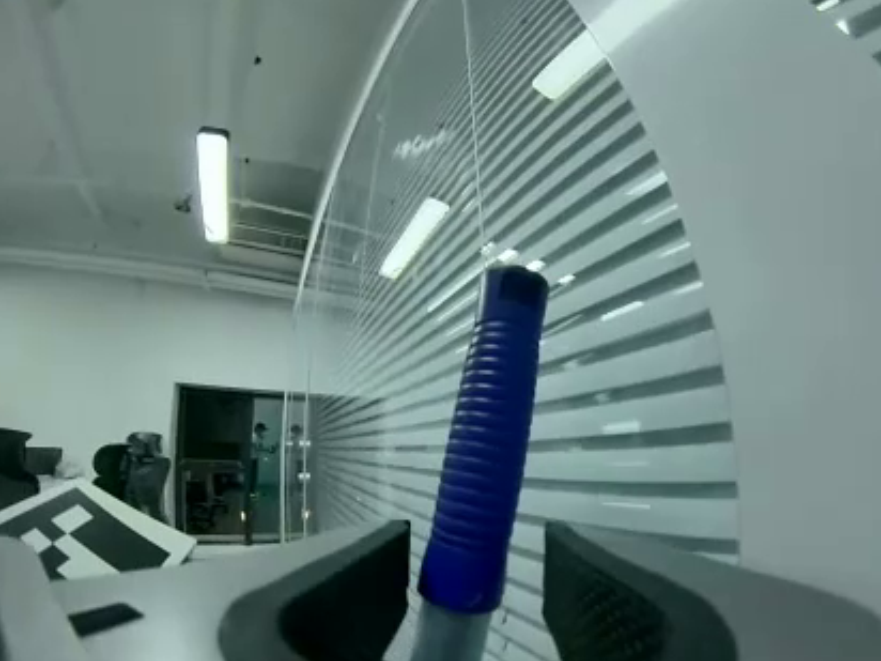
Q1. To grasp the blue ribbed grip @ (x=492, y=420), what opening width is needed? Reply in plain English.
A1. Side to side, the width of the blue ribbed grip @ (x=492, y=420) is about 0.030 m.

